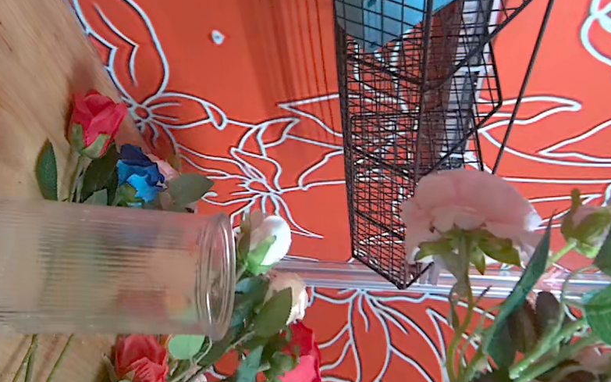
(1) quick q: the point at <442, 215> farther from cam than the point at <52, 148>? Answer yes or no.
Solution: No
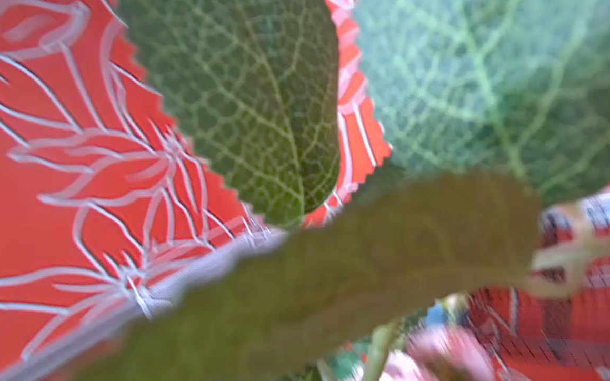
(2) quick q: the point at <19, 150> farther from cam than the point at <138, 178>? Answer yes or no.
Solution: No
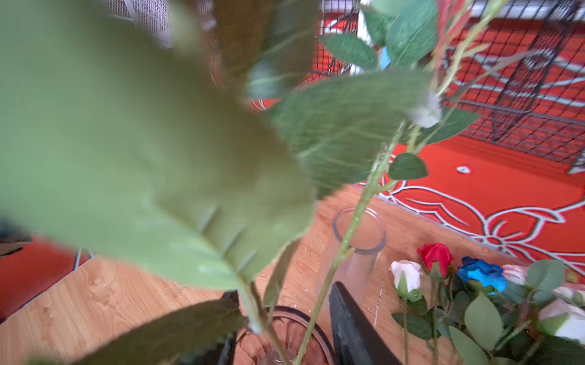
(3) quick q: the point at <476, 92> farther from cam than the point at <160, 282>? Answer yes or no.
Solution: No
